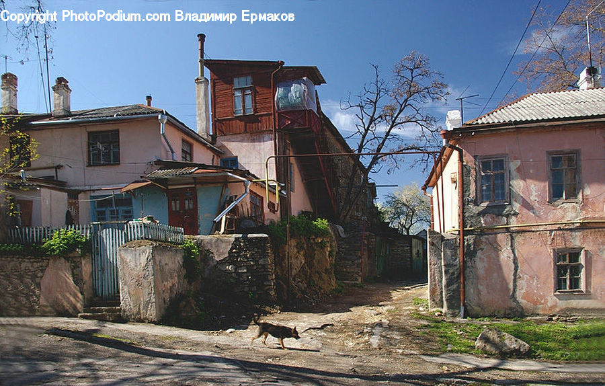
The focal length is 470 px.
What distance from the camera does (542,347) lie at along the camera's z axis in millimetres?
11047

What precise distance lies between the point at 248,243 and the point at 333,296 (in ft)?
18.8

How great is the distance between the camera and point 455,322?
532 inches

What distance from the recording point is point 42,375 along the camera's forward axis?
6.80m

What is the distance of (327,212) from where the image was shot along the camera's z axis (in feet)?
91.5

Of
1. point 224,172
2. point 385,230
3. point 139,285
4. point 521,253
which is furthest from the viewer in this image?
point 385,230

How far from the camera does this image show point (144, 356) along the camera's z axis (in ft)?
27.7

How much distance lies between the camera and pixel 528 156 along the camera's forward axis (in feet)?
46.8

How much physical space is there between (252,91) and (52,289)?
539 inches

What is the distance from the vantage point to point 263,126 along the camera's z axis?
22.6 meters

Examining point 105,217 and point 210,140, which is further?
point 210,140

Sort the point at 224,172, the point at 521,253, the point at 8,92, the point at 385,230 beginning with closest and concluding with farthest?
the point at 521,253 < the point at 224,172 < the point at 8,92 < the point at 385,230

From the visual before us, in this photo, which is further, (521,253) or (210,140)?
(210,140)

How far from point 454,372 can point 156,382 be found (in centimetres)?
555

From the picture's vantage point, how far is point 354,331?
12.6 metres

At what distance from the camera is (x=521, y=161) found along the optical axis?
14.3 meters

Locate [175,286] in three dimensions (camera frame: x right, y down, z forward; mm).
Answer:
(-3337, 2457, 12430)

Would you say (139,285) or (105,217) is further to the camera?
(105,217)

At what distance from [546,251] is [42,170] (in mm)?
18488

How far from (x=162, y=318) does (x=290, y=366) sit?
173 inches

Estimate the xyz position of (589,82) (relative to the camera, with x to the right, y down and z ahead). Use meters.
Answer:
(10.74, -4.14, 17.77)

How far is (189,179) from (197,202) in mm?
927

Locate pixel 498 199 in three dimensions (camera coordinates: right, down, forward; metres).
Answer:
(5.97, 0.19, 14.45)
